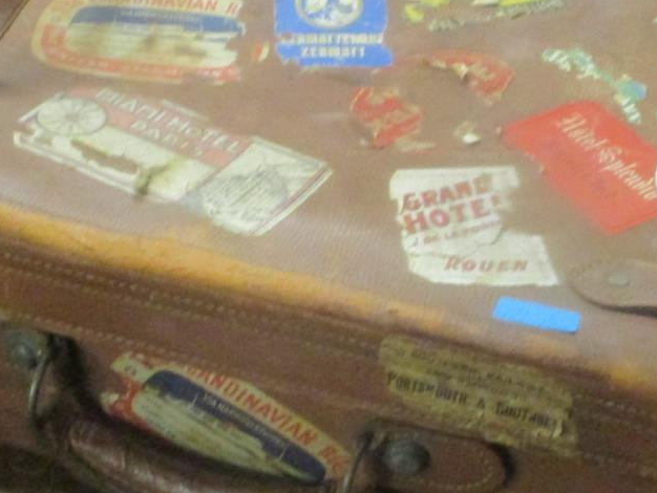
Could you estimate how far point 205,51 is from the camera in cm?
79

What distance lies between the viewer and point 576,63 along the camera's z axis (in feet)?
2.59

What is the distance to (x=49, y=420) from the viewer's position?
751 millimetres

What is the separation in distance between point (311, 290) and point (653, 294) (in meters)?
0.18

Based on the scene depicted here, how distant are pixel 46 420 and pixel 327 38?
0.31m

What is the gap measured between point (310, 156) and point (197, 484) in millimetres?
212

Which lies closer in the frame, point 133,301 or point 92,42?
point 133,301

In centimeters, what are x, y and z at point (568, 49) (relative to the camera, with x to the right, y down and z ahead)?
(17, -14, 80)

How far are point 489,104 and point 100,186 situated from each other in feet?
0.84

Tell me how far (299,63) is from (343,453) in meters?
0.26

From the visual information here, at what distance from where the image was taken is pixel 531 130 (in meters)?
0.74

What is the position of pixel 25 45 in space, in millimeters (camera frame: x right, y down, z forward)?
(-207, -138, 798)

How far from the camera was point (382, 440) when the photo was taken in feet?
2.30

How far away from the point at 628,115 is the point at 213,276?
30 cm

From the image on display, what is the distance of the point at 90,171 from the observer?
0.71 metres

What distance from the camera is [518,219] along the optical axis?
0.69 m

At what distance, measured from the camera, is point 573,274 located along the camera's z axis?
65cm

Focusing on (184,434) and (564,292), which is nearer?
(564,292)

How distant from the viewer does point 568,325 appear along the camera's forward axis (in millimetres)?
622

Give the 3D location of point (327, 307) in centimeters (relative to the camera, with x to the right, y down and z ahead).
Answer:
(0, 3, 64)

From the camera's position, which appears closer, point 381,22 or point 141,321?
point 141,321
